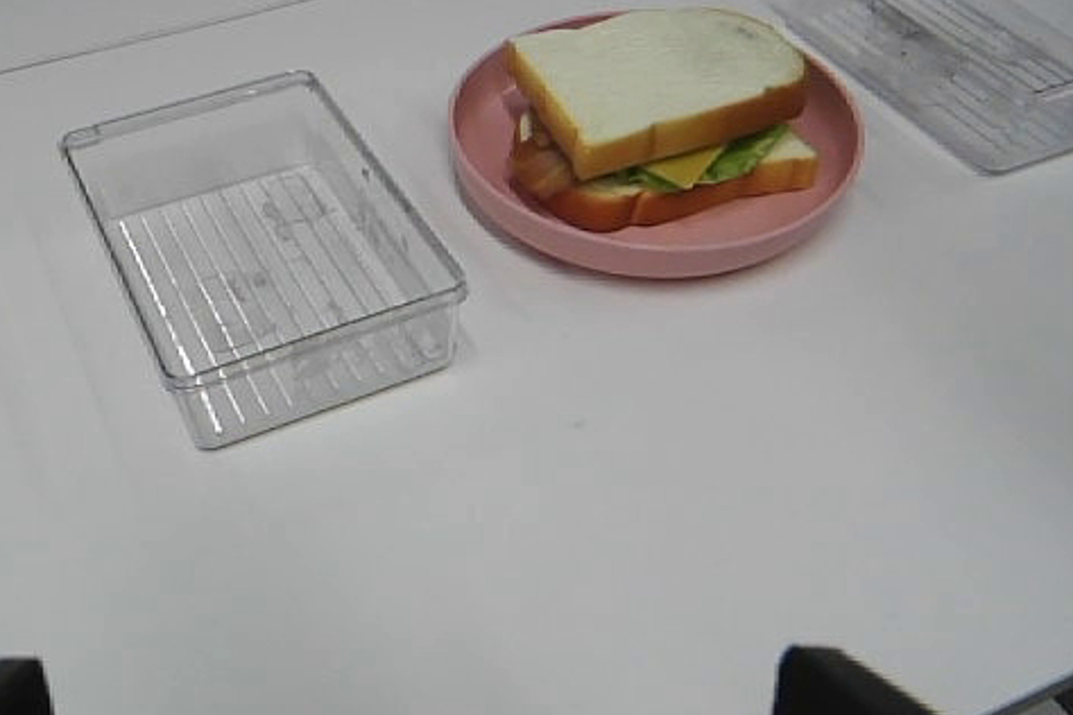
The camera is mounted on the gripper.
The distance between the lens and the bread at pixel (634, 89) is 21.4 in.
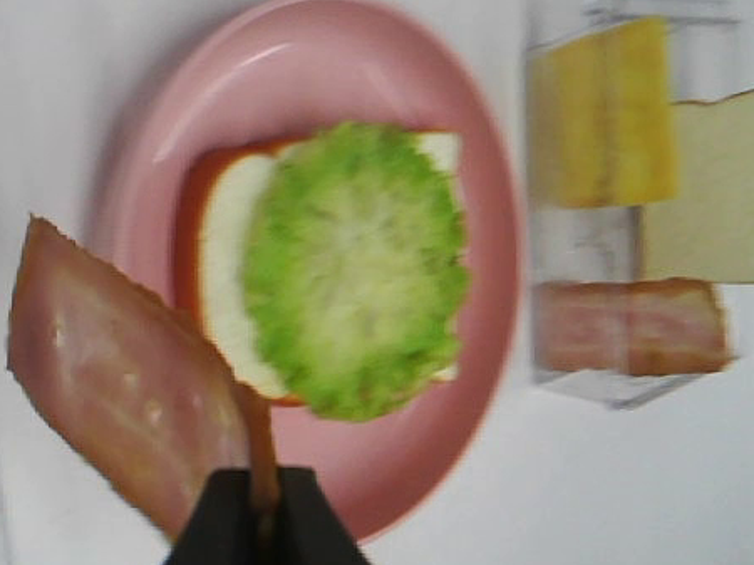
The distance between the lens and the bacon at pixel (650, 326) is 15.1 in.
